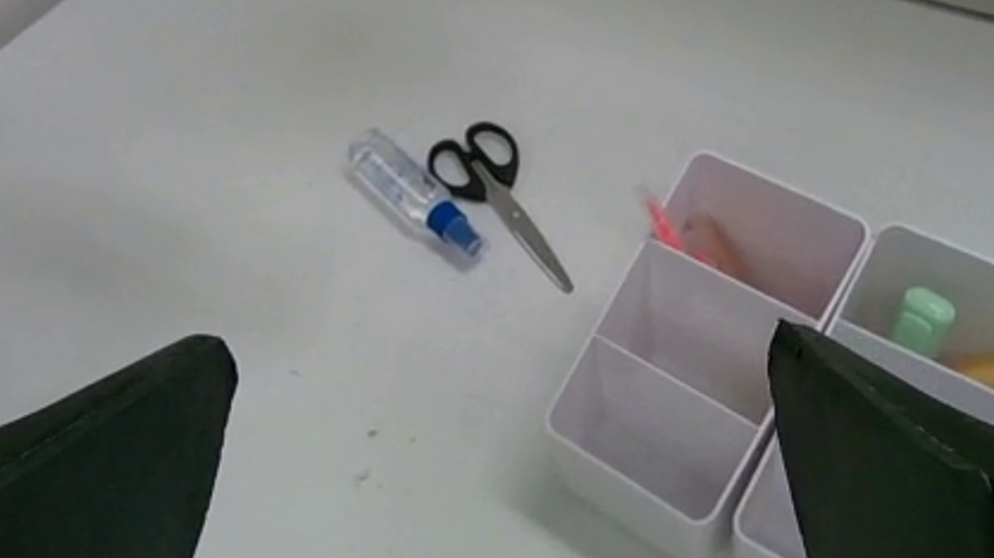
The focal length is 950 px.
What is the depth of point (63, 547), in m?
0.10
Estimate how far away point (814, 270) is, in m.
0.47
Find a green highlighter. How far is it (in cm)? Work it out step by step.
Position in the image: (926, 318)
Edge pixels: (911, 348), (935, 294)
Apparent size = sqrt((935 - 911)^2 + (348 - 294)^2) = 59 px
Physical size: about 2.6 cm
Distance from the camera = focal length * physical size / apparent size = 950 * 2.6 / 59 = 41.9 cm
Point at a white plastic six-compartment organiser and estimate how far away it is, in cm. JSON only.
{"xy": [661, 437], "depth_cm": 49.4}
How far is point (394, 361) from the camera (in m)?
0.57
